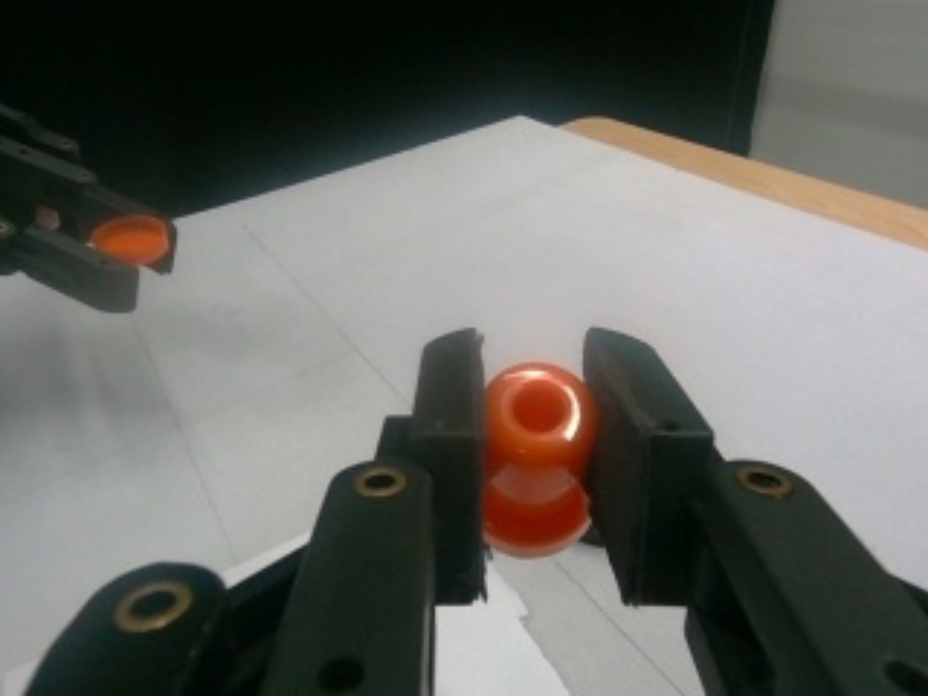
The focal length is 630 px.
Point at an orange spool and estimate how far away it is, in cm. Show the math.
Pixel: (540, 401)
Endpoints: (540, 363), (540, 555)
Size in the image = 555 - 363 = 192 px
Actual size ≈ 2.9 cm
Distance = focal length × actual size / size in the image = 630 × 2.9 / 192 = 9.5 cm
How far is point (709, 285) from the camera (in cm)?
34.8
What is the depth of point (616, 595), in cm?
20.4
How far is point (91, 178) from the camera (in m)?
0.26
